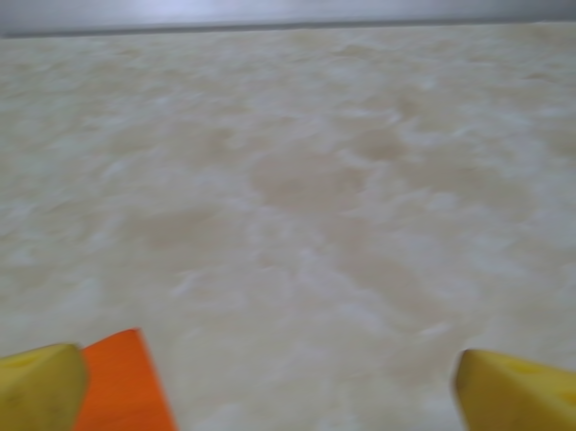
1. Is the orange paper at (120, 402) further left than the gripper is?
yes
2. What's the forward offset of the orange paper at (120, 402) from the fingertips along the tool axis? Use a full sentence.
Moving straight along its axis, the tool tip reaches the level of the orange paper at (120, 402) after 3.3 cm.
